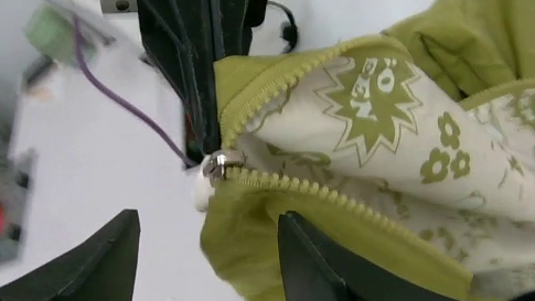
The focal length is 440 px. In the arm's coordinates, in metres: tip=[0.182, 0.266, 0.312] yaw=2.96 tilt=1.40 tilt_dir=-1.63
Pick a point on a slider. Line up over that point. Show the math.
Slider: pixel (225, 163)
Spot straight below the gripper: (264, 246)
Offset right in the image ≈ 0.011 m (as if seen from straight overhead; perspective puts the point's pixel left of the landing spot)
Offset up in the image ≈ 0.016 m
Image right, in the arm's axes = (cos(yaw), sin(yaw)) = (cos(2.96), sin(2.96)) = (-0.984, 0.181)
Image up, in the arm's axes = (-sin(yaw), cos(yaw)) = (-0.181, -0.984)
Move = offset right × image right + offset up × image up = 0.011 × (-0.984, 0.181) + 0.016 × (-0.181, -0.984) = (-0.014, -0.014) m
Goal = tip + move = (0.182, 0.266) + (-0.014, -0.014) = (0.168, 0.252) m
Distance to move = √((-0.014)² + (-0.014)²) = 0.01980 m
Lined up before the move (within 0.02 m)? 0.01980 < 0.02, so yes
